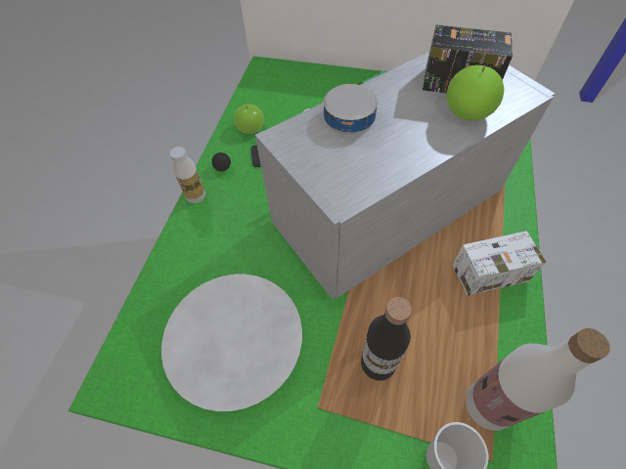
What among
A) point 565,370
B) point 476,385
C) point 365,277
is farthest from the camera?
point 365,277

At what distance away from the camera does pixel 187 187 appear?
84.9cm

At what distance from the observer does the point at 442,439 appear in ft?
1.986

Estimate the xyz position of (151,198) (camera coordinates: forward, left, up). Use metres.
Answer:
(2.065, 0.820, 0.181)

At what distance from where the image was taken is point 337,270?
2.194 feet

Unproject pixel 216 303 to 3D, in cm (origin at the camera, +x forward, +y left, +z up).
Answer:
(75.6, 17.9, -12.8)

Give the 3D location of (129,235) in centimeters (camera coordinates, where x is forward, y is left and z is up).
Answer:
(194.4, 87.4, -0.7)

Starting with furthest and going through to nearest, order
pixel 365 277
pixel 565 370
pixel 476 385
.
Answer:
pixel 365 277 > pixel 476 385 > pixel 565 370

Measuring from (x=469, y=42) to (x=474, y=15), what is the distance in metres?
0.407

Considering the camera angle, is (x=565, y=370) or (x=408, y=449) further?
(x=408, y=449)

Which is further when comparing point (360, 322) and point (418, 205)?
point (360, 322)

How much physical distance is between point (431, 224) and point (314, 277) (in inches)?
9.73

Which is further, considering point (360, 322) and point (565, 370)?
point (360, 322)

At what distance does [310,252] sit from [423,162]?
0.246 m

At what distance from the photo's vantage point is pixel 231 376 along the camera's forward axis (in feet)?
2.244

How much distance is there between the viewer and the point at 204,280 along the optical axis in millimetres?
789

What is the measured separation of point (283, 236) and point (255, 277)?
0.112m

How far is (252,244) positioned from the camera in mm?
832

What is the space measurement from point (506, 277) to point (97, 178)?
82.31 inches

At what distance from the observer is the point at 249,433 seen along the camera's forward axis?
0.639m

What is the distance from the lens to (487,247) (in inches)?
28.43

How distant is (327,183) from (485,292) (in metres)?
0.387

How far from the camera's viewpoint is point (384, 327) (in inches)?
20.90
